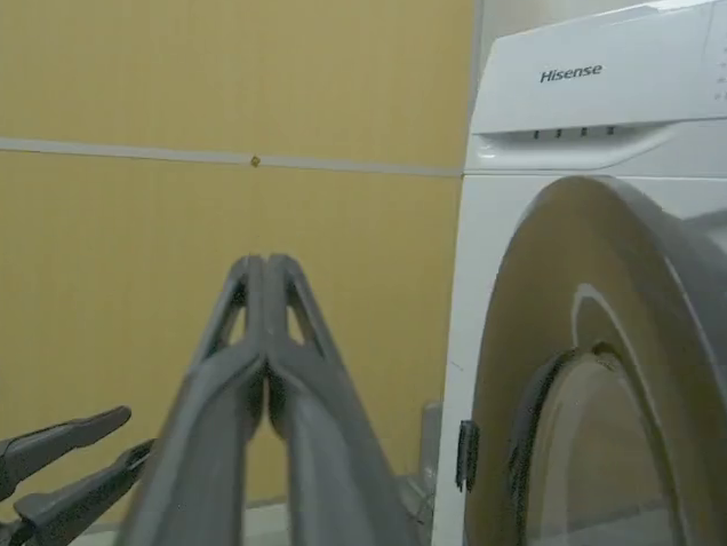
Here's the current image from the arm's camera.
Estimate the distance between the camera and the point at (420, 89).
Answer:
46.5 inches
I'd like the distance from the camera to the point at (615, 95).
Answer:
18.1 inches
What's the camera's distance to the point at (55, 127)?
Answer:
32.3 inches
